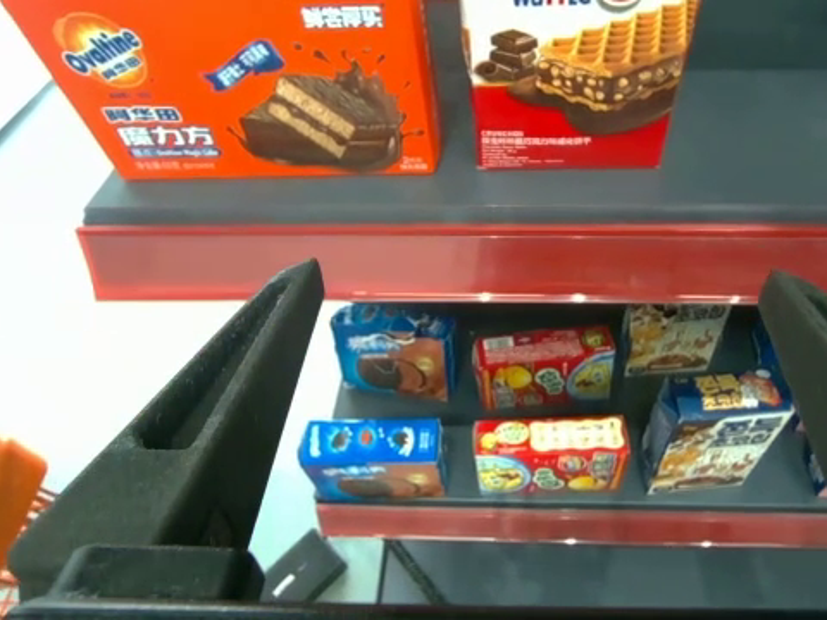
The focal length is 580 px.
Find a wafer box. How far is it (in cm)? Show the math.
Position in the image: (574, 61)
Edges: (472, 84), (679, 84)
Apparent span = 679 − 472 = 207 px
Physical span ≈ 9.2 cm
Depth = focal length × physical span ÷ apparent span = 580 × 9.2 ÷ 207 = 25.8 cm
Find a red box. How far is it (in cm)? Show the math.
Position in the image: (559, 453)
Edges: (476, 456), (628, 452)
Apparent span = √((628 − 476)² + (456 − 452)²) = 152 px
Physical span ≈ 14.0 cm
Depth = focal length × physical span ÷ apparent span = 580 × 14.0 ÷ 152 = 53.4 cm
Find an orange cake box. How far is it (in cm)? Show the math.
Position in the image: (279, 86)
Edges: (62, 89), (433, 89)
Apparent span = 433 − 62 = 371 px
Physical span ≈ 17.3 cm
Depth = focal length × physical span ÷ apparent span = 580 × 17.3 ÷ 371 = 27.0 cm
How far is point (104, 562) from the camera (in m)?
0.064
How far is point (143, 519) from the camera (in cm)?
7.0
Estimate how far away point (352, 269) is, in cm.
28.7
